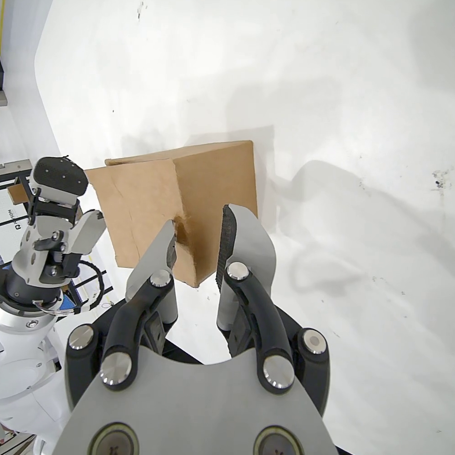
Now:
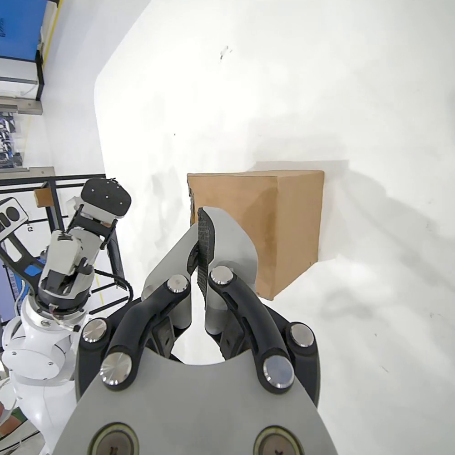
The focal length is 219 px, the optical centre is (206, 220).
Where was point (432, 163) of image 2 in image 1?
[359, 115]
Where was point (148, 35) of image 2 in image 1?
[69, 4]
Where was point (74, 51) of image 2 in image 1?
[27, 30]
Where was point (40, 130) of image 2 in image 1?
[9, 121]
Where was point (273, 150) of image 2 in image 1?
[203, 120]
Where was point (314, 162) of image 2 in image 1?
[241, 131]
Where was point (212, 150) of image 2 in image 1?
[149, 126]
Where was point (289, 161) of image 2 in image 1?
[219, 131]
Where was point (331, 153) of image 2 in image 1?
[257, 116]
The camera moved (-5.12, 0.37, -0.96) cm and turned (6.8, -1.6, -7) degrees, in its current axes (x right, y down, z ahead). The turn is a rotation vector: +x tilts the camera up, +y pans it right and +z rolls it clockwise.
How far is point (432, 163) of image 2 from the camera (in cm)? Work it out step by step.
Same point in image 1: (359, 115)
Lens distortion: too large to triangulate
Depth ~ 12.2 cm
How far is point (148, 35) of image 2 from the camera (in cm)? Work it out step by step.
Same point in image 1: (69, 4)
Lens distortion: too large to triangulate
Depth ~ 30.3 cm
